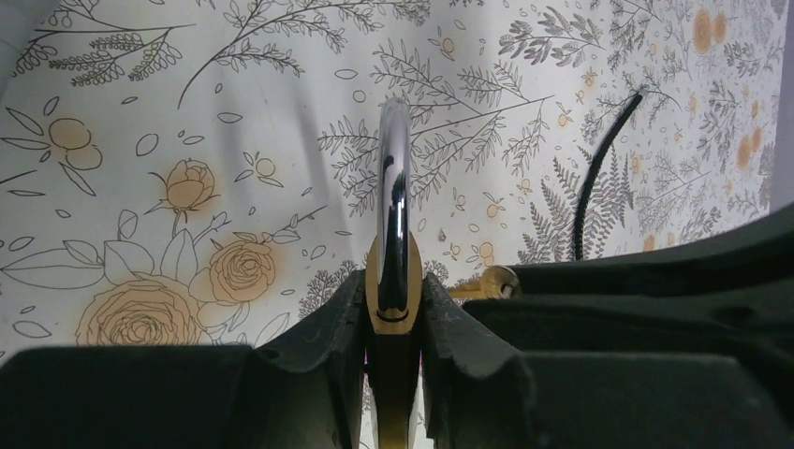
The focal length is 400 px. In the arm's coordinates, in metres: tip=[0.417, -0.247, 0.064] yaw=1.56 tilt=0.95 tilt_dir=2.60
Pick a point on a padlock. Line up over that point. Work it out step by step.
Padlock: pixel (393, 281)
Spot straight below the gripper: (334, 260)
Gap right in the image ≈ -0.029 m (as if seen from straight overhead; perspective puts the point's pixel right of the landing spot)
Gap up in the image ≈ 0.011 m (as if seen from straight overhead; perspective puts the point's pixel below the landing spot)
Image right, in the arm's axes = (cos(yaw), sin(yaw)) = (cos(1.56), sin(1.56)) = (0.011, 1.000)
Image up, in the arm's axes = (-sin(yaw), cos(yaw)) = (-1.000, 0.011)
Move = gap right × image right + gap up × image up = -0.029 × (0.011, 1.000) + 0.011 × (-1.000, 0.011) = (-0.011, -0.029) m
Goal = tip + move = (0.417, -0.247) + (-0.011, -0.029) = (0.406, -0.276) m
Distance to move = √((-0.011)² + (-0.029)²) = 0.031 m
Lined up before moving (within 0.02 m)? 0.031 ≥ 0.02, so no
